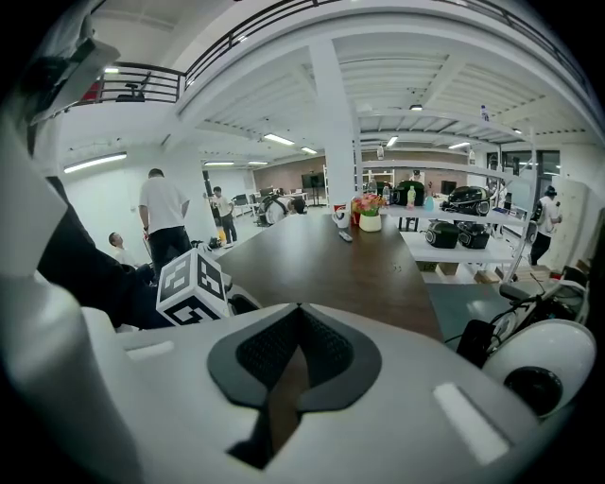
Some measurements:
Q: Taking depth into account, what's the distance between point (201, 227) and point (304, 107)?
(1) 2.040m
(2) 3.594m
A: (2) 3.594m
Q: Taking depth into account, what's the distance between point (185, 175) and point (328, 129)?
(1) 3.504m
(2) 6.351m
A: (1) 3.504m
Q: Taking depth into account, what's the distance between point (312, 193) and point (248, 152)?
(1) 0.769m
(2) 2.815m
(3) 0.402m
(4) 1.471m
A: (2) 2.815m
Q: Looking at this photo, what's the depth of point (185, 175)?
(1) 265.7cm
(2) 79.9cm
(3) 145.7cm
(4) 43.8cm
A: (1) 265.7cm
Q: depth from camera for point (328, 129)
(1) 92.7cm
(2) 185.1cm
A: (1) 92.7cm
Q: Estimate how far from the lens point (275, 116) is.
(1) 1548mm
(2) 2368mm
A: (2) 2368mm
